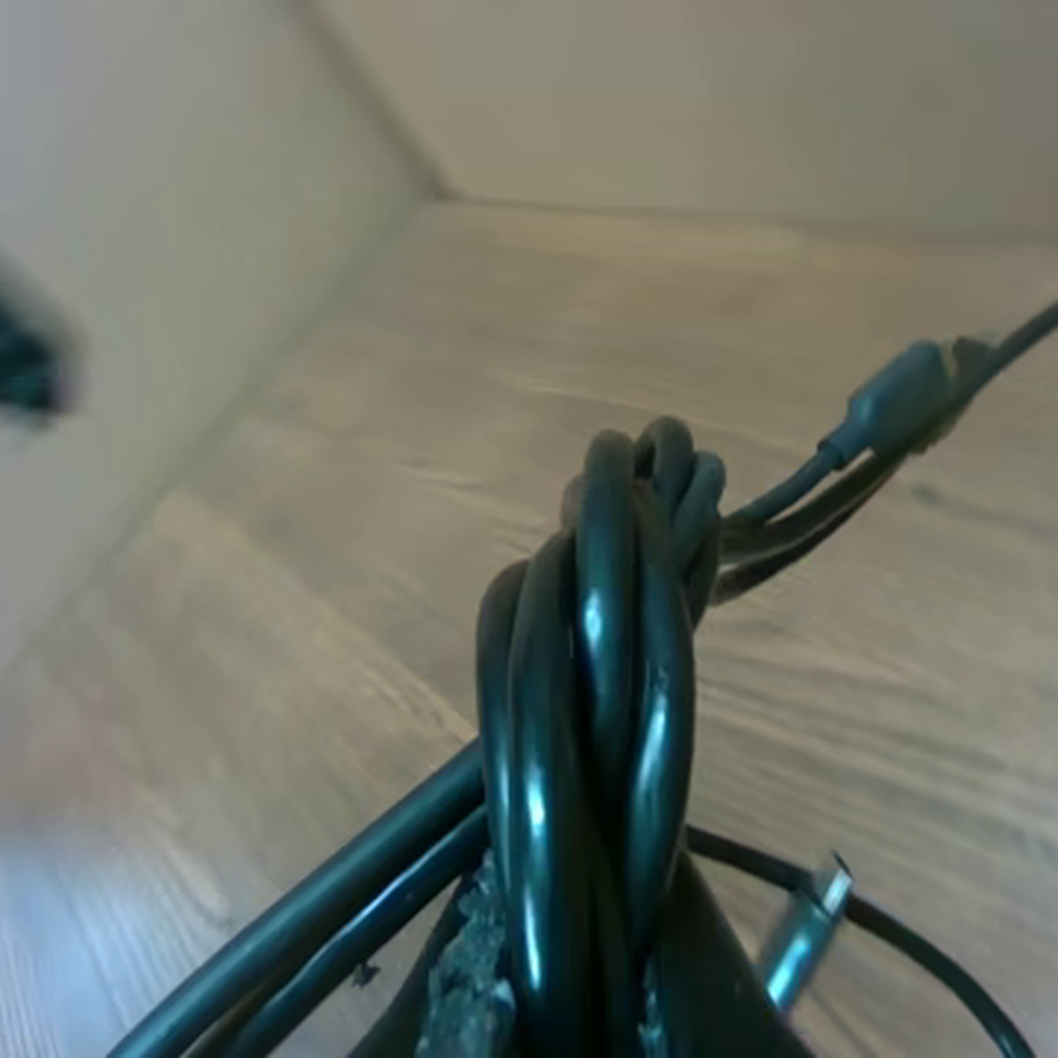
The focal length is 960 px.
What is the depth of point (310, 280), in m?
0.94
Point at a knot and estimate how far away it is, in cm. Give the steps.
Location: (595, 606)
Edge pixels: (481, 718), (690, 746)
Size in pixels = √((690 - 481)² + (746 - 718)²) = 211 px
Physical size ≈ 1.7 cm
Distance = focal length · physical size / size in pixels = 960 · 1.7 / 211 = 7.7 cm
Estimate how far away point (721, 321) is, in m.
0.61
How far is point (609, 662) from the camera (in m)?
0.08
